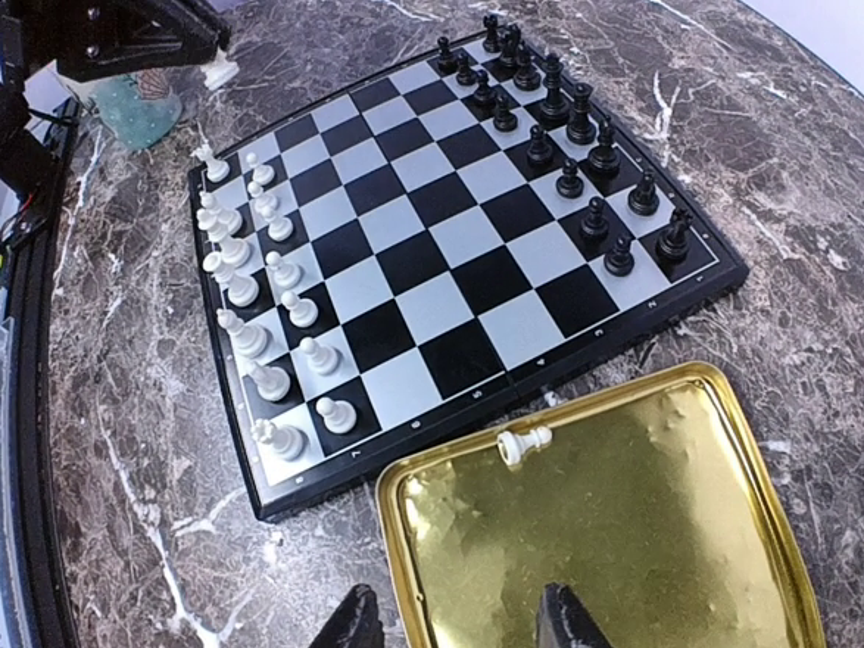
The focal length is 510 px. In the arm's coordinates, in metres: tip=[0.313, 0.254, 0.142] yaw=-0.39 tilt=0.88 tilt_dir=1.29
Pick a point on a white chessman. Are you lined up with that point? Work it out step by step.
White chessman: pixel (250, 339)
Spot straight below the gripper: (500, 586)
Error right in the picture ≈ -0.128 m
Error up in the picture ≈ 0.122 m
Picture right, in the arm's axes = (cos(yaw), sin(yaw)) = (cos(-0.39), sin(-0.39)) = (0.925, -0.380)
Picture up, in the arm's axes = (-sin(yaw), cos(yaw)) = (0.380, 0.925)
Move = error right × picture right + error up × picture up = -0.128 × (0.925, -0.380) + 0.122 × (0.380, 0.925) = (-0.072, 0.161) m
New position = tip + move = (0.313, 0.254) + (-0.072, 0.161) = (0.241, 0.415) m
Length of the move = √((-0.072)² + 0.161²) = 0.176 m
Lined up (within 0.02 m)? 0.176 ≥ 0.02, so no
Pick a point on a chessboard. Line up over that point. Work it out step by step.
Chessboard: pixel (452, 273)
Spot straight below the gripper: (500, 586)
Error right in the picture ≈ -0.019 m
Error up in the picture ≈ 0.154 m
Picture right, in the arm's axes = (cos(yaw), sin(yaw)) = (cos(-0.39), sin(-0.39)) = (0.925, -0.380)
Picture up, in the arm's axes = (-sin(yaw), cos(yaw)) = (0.380, 0.925)
Move = error right × picture right + error up × picture up = -0.019 × (0.925, -0.380) + 0.154 × (0.380, 0.925) = (0.041, 0.150) m
New position = tip + move = (0.313, 0.254) + (0.041, 0.150) = (0.354, 0.404) m
Length of the move = √(0.041² + 0.150²) = 0.156 m
Lined up to begin with (within 0.02 m)? 0.156 ≥ 0.02, so no
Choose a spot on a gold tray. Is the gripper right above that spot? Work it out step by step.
Gold tray: pixel (649, 508)
Spot straight below the gripper: (500, 586)
Error right in the picture ≈ 0.069 m
Error up in the picture ≈ 0.032 m
Picture right, in the arm's axes = (cos(yaw), sin(yaw)) = (cos(-0.39), sin(-0.39)) = (0.925, -0.380)
Picture up, in the arm's axes = (-sin(yaw), cos(yaw)) = (0.380, 0.925)
Move = error right × picture right + error up × picture up = 0.069 × (0.925, -0.380) + 0.032 × (0.380, 0.925) = (0.076, 0.003) m
New position = tip + move = (0.313, 0.254) + (0.076, 0.003) = (0.389, 0.257) m
Length of the move = √(0.076² + 0.003²) = 0.076 m
Lined up (within 0.02 m)? 0.076 ≥ 0.02, so no
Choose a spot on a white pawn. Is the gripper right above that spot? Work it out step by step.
White pawn: pixel (321, 357)
Spot straight below the gripper: (500, 586)
Error right in the picture ≈ -0.083 m
Error up in the picture ≈ 0.107 m
Picture right, in the arm's axes = (cos(yaw), sin(yaw)) = (cos(-0.39), sin(-0.39)) = (0.925, -0.380)
Picture up, in the arm's axes = (-sin(yaw), cos(yaw)) = (0.380, 0.925)
Move = error right × picture right + error up × picture up = -0.083 × (0.925, -0.380) + 0.107 × (0.380, 0.925) = (-0.036, 0.131) m
New position = tip + move = (0.313, 0.254) + (-0.036, 0.131) = (0.277, 0.385) m
Length of the move = √((-0.036)² + 0.131²) = 0.136 m
Lined up (within 0.02 m)? 0.136 ≥ 0.02, so no
